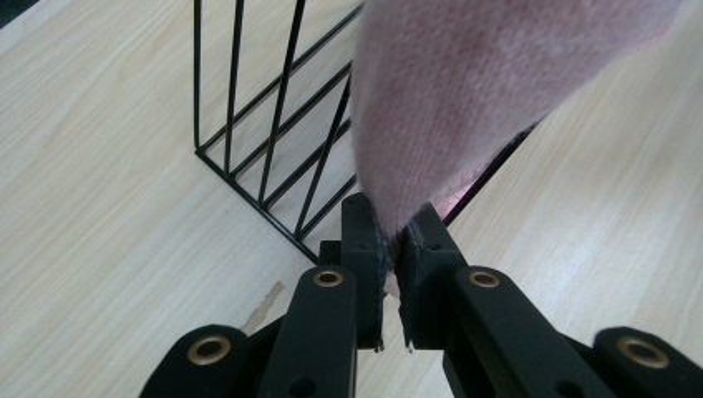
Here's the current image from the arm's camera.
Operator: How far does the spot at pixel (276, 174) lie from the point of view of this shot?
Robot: 9.8 inches
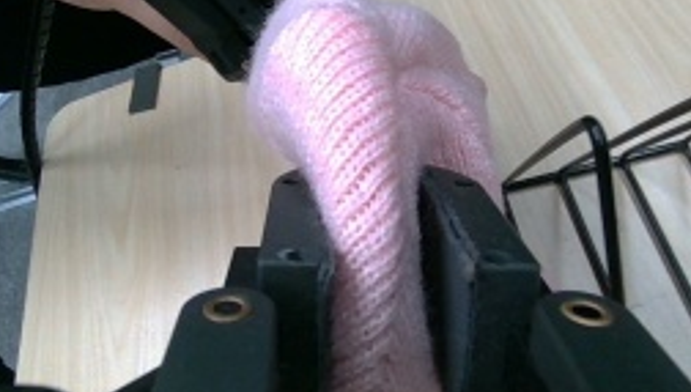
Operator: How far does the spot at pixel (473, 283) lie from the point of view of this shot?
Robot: 2.9 inches
